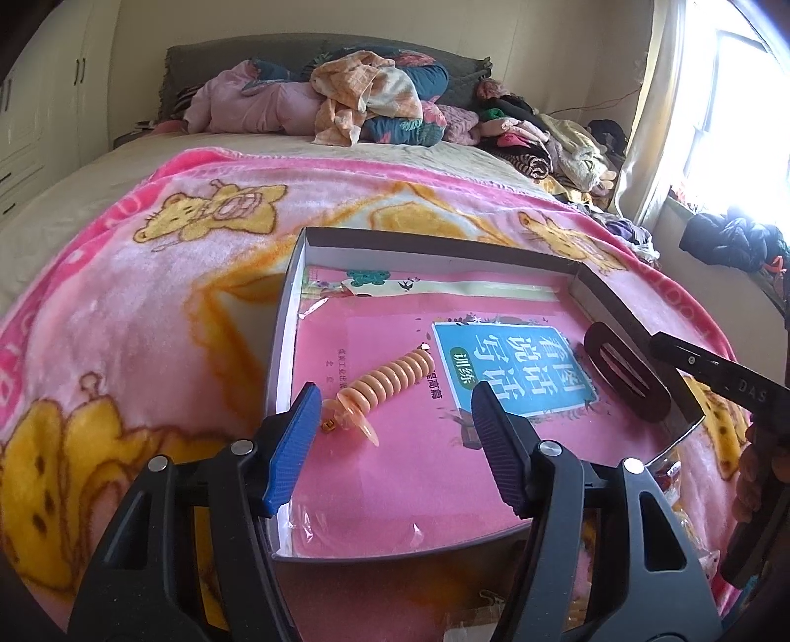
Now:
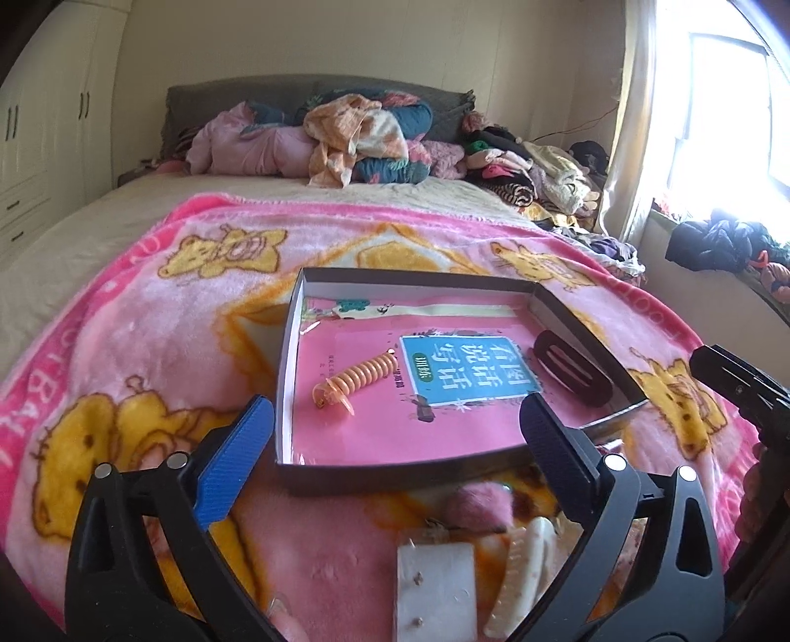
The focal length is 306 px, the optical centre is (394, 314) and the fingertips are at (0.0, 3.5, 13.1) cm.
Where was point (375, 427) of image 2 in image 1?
[406, 460]
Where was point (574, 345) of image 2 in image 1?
[627, 343]
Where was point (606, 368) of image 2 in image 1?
[661, 374]
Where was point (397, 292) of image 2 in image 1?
[423, 263]
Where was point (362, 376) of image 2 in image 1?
[387, 384]
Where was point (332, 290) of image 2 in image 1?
[341, 257]
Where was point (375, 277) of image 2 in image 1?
[395, 242]
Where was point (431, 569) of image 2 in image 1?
out of view
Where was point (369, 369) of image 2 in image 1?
[397, 374]
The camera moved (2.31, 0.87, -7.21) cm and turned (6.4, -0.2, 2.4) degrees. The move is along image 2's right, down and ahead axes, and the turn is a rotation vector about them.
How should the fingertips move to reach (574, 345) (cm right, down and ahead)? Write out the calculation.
Match in image 1: (627, 343)
Lens distortion: too large to triangulate
Depth by eye ≈ 30.3 cm
Right of the camera ≈ 20.6 cm
Down from the camera ≈ 3.6 cm
From the fingertips = (right, down, depth) - fingertips = (20.6, 3.6, 30.3) - (0.0, 3.5, 13.1) = (20.6, 0.1, 17.2) cm
Between the fingers? no
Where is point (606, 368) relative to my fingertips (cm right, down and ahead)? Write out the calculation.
Match in image 1: (661, 374)
Lens distortion: too large to triangulate
Depth by eye ≈ 25.5 cm
Right of the camera ≈ 21.8 cm
Down from the camera ≈ 5.6 cm
From the fingertips = (right, down, depth) - fingertips = (21.8, 5.6, 25.5) - (0.0, 3.5, 13.1) = (21.8, 2.1, 12.4) cm
Between the fingers? no
